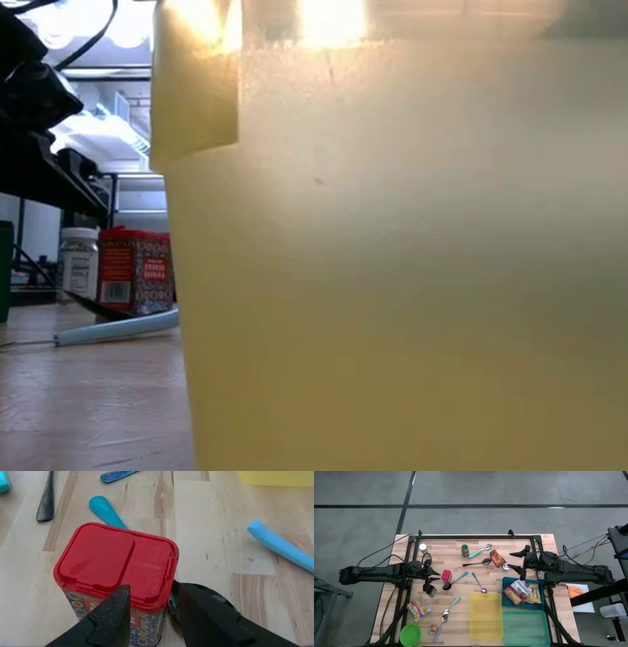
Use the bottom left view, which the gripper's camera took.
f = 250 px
Question: Do I correct left or right to get aligned with the red-lidded container at pixel (114, 576)?
Answer: Left.

